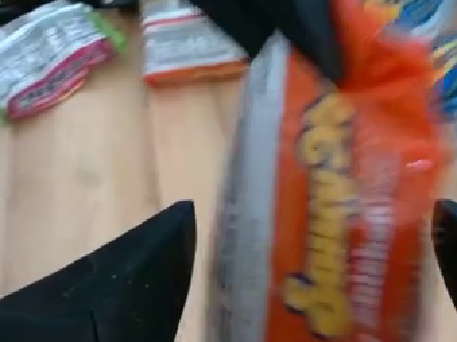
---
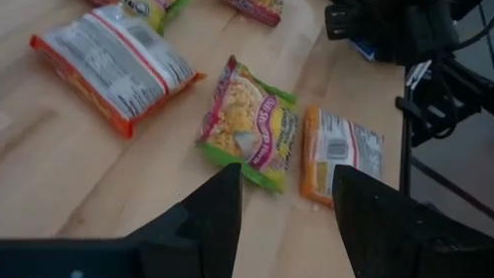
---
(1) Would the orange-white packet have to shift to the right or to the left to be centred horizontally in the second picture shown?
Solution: right
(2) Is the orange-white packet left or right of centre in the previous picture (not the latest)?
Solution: right
